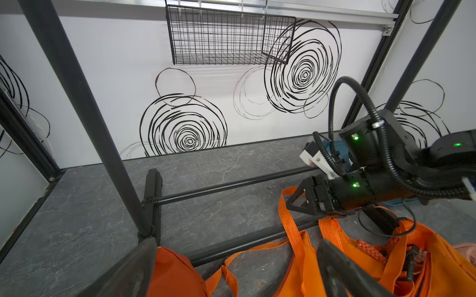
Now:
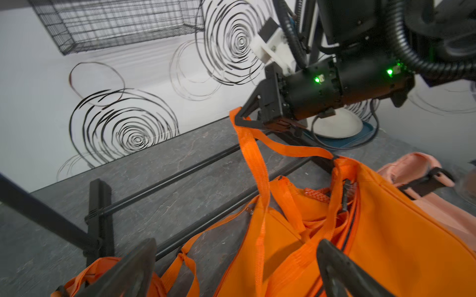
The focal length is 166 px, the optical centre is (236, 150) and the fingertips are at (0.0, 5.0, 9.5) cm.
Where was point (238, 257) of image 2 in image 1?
[282, 291]
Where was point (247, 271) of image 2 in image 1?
out of view
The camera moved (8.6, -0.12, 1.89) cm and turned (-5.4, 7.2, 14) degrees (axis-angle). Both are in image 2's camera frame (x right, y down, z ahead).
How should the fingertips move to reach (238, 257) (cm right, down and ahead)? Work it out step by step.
Same point in image 1: (282, 291)
Lens distortion: small
With the camera's turn undone = (282, 291) rotated by (5.4, -7.2, -14) degrees = (285, 251)
Disparity in x = 285 - 238 = 47 px
Pixels from centre = 285 - 236 = 49 px
Depth = (focal length * move right - pixels from centre * move ahead) / disparity = (166 * 8.6 - 49 * 1.89) / 47 = (1427.6 - 92.61) / 47 = 1334.99 / 47 = 28.4 cm
Right of the camera ~ 0.4 cm
Down from the camera ~ 17.2 cm
Offset = (right, down, depth) - fingertips = (0.4, 17.2, 28.4) - (0.0, 5.0, 9.5) = (0.4, 12.2, 18.9) cm
Between the fingers? no
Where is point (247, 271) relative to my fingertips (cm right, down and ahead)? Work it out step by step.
Same point in image 1: out of view, so can't triangulate
Depth ~ 27.0 cm
Right of the camera ~ 1.7 cm
Down from the camera ~ 18.4 cm
Offset = (right, down, depth) - fingertips = (1.7, 18.4, 27.0) - (0.0, 5.0, 9.5) = (1.7, 13.4, 17.5) cm
Between the fingers? no
